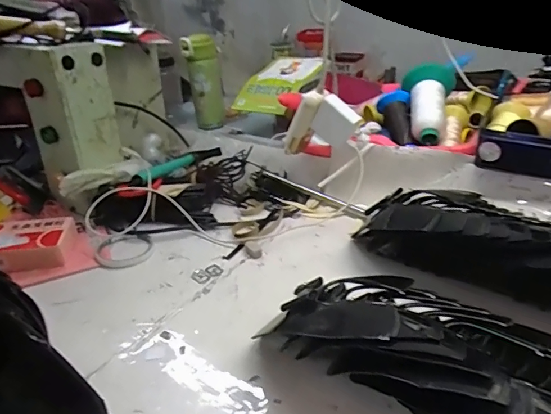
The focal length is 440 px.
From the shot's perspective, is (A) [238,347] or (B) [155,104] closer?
(A) [238,347]

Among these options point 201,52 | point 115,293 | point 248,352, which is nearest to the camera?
point 248,352

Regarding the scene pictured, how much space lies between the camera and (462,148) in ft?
2.23

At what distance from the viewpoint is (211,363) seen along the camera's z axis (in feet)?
1.57

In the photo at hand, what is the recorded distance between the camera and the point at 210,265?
2.086 feet

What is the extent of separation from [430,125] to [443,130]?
0.085 feet

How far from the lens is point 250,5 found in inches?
76.53

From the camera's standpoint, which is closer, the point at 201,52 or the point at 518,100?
the point at 518,100

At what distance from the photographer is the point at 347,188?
756mm

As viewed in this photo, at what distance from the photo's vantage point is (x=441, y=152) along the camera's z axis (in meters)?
0.68

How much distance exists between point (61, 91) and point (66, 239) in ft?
0.74

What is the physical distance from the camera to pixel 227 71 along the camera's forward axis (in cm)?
119.1

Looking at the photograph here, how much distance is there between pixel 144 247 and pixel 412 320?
0.44 metres

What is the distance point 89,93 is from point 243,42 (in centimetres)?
139.6

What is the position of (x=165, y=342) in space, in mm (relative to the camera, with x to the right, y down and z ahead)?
(-128, 158, 513)

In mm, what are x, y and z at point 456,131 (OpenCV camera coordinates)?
(304, -126, 738)

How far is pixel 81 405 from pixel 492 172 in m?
0.61

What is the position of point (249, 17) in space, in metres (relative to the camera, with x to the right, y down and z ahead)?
(-0.114, -0.842, 1.957)

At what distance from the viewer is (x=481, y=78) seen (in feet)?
3.01

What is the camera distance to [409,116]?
2.495 feet

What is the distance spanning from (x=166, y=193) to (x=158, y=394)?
361 millimetres

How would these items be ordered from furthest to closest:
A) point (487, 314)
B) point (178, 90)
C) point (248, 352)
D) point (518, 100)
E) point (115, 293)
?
point (178, 90) → point (518, 100) → point (115, 293) → point (248, 352) → point (487, 314)

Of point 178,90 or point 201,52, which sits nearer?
point 201,52
